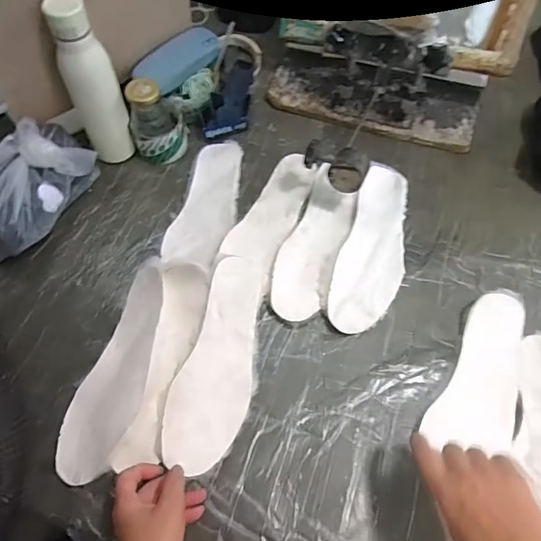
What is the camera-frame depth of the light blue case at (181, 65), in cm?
74.8
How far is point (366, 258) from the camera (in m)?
0.62
